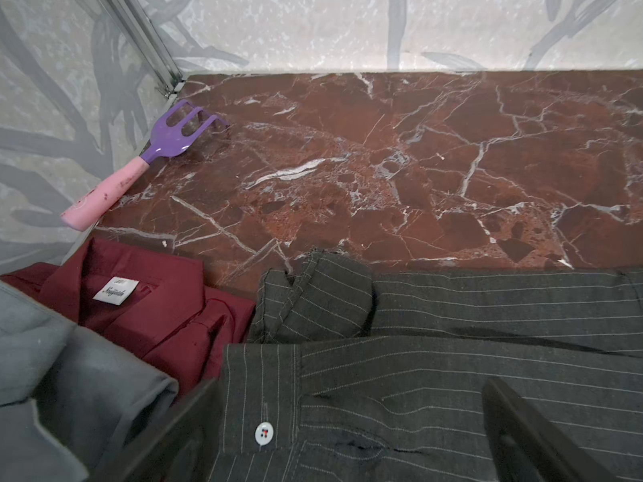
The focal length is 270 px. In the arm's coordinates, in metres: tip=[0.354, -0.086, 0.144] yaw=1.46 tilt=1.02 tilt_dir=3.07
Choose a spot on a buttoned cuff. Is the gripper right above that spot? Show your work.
Buttoned cuff: at (263, 401)
Going straight down, the gripper lands at: (359, 406)
Offset right in the picture ≈ -0.064 m
Offset up in the picture ≈ 0.004 m
Picture right, in the arm's axes = (cos(yaw), sin(yaw)) = (cos(1.46), sin(1.46)) = (0.111, 0.994)
Picture up, in the arm's axes = (-sin(yaw), cos(yaw)) = (-0.994, 0.111)
Move = offset right * picture right + offset up * picture up = -0.064 * (0.111, 0.994) + 0.004 * (-0.994, 0.111) = (-0.011, -0.063) m
New position = tip + move = (0.354, -0.086) + (-0.011, -0.063) = (0.343, -0.149) m
Distance to move = sqrt((-0.011)^2 + (-0.063)^2) = 0.064 m
Lined up (within 0.02 m)? 0.064 >= 0.02, so no
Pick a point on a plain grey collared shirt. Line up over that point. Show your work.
Plain grey collared shirt: at (50, 376)
Going straight down, the gripper lands at: (359, 406)
Offset right in the picture ≈ -0.207 m
Offset up in the picture ≈ 0.018 m
Picture right, in the arm's axes = (cos(yaw), sin(yaw)) = (cos(1.46), sin(1.46)) = (0.111, 0.994)
Picture up, in the arm's axes = (-sin(yaw), cos(yaw)) = (-0.994, 0.111)
Move = offset right * picture right + offset up * picture up = -0.207 * (0.111, 0.994) + 0.018 * (-0.994, 0.111) = (-0.041, -0.204) m
New position = tip + move = (0.354, -0.086) + (-0.041, -0.204) = (0.313, -0.290) m
Distance to move = sqrt((-0.041)^2 + (-0.204)^2) = 0.208 m
Lined up already (within 0.02 m)? 0.208 >= 0.02, so no
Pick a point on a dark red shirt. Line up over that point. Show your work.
Dark red shirt: at (155, 300)
Going straight down, the gripper lands at: (359, 406)
Offset right in the picture ≈ -0.178 m
Offset up in the picture ≈ 0.078 m
Picture right, in the arm's axes = (cos(yaw), sin(yaw)) = (cos(1.46), sin(1.46)) = (0.111, 0.994)
Picture up, in the arm's axes = (-sin(yaw), cos(yaw)) = (-0.994, 0.111)
Move = offset right * picture right + offset up * picture up = -0.178 * (0.111, 0.994) + 0.078 * (-0.994, 0.111) = (-0.097, -0.168) m
New position = tip + move = (0.354, -0.086) + (-0.097, -0.168) = (0.257, -0.254) m
Distance to move = sqrt((-0.097)^2 + (-0.168)^2) = 0.194 m
Lined up already (within 0.02 m)? 0.194 >= 0.02, so no
